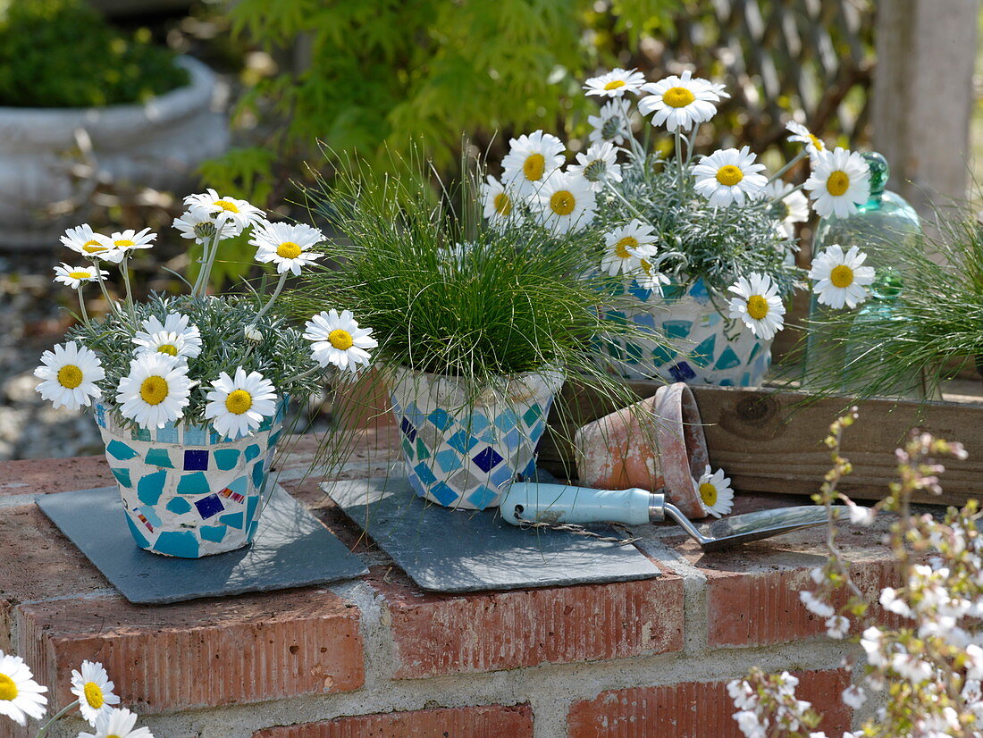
Camera-wise, the red brick at (199, 648) or the point at (906, 367), which is closer?
=> The red brick at (199, 648), I think.
Work out how far the point at (195, 545) is from the camera's viewpoint.
=> 114.9 centimetres.
Between the red brick at (199, 648) and the blue trowel handle at (579, 505), how far is it?
=> approx 28.6 centimetres
Give the depth of the green glass bottle at (884, 259) relative to the camera.
=> Around 131.3 centimetres.
is the point at (715, 357) behind the point at (499, 626) depth-wise
=> Yes.
how far the mosaic flower pot at (189, 484) from the green glass bottle at (884, 259)
=> Around 55.2 centimetres.
What is the distance between the point at (906, 367) and the point at (195, 545), measured point to point?
=> It comes to 52.1 centimetres.
What's the camera's distance to the mosaic flower pot at (189, 484)?
=> Roughly 112.8 centimetres from the viewpoint.
